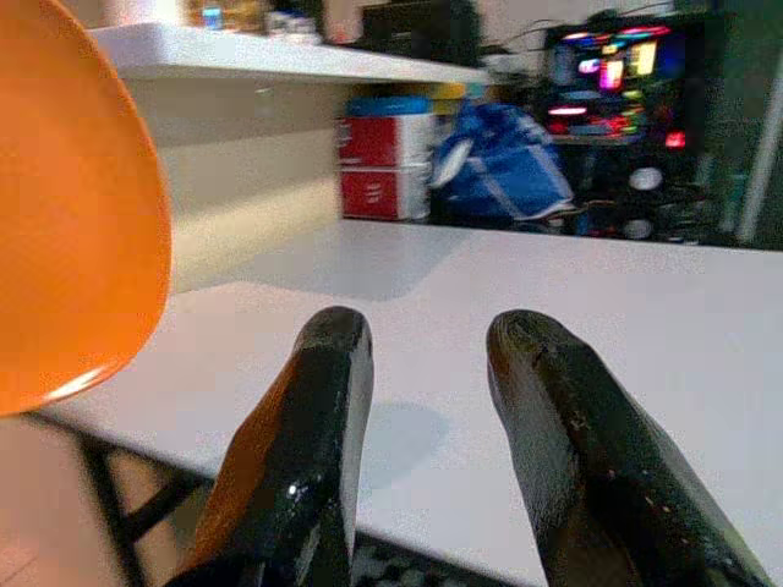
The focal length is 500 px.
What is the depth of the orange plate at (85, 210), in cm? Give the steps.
Physical span ≈ 16.9 cm
Edge pixels: (85, 32), (85, 388)
Span in pixels = 388 − 32 = 356 px
Distance = focal length × physical span / span in pixels = 500 × 16.9 / 356 = 23.7 cm
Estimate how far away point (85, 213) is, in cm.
25.1
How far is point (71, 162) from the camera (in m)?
0.244
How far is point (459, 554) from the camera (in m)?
0.262
